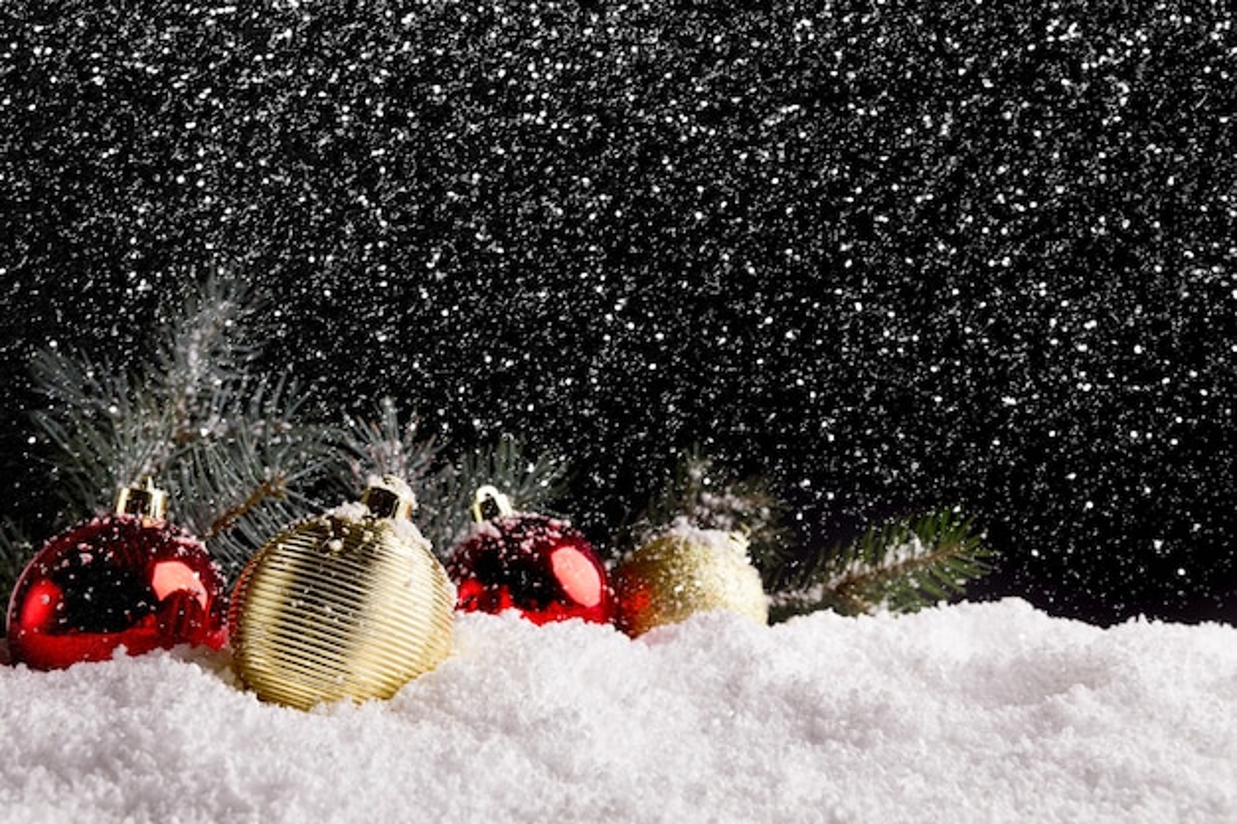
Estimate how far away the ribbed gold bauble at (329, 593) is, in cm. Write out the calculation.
Endpoints: (379, 476), (377, 700)
Actual size ≈ 6.2 cm
Size in pixels = √((379 − 377)² + (700 − 476)²) = 224 px
Focal length ≈ 3630 px
Distance = focal length × actual size ÷ size in pixels = 3630 × 6.2 ÷ 224 = 100.5 cm
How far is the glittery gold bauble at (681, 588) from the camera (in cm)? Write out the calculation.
Endpoints: (612, 581), (762, 581)
Actual size ≈ 4.6 cm
Size in pixels = 762 − 612 = 150 px
Distance = focal length × actual size ÷ size in pixels = 3630 × 4.6 ÷ 150 = 111.3 cm
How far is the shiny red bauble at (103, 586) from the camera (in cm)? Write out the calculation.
Endpoints: (11, 594), (227, 593)
Actual size ≈ 6.1 cm
Size in pixels = √((227 − 11)² + (594 − 593)²) = 216 px
Distance = focal length × actual size ÷ size in pixels = 3630 × 6.1 ÷ 216 = 102.5 cm
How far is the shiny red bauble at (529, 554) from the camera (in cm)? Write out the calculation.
Endpoints: (446, 567), (605, 568)
Actual size ≈ 4.7 cm
Size in pixels = √((605 − 446)² + (568 − 567)²) = 159 px
Distance = focal length × actual size ÷ size in pixels = 3630 × 4.7 ÷ 159 = 107.3 cm
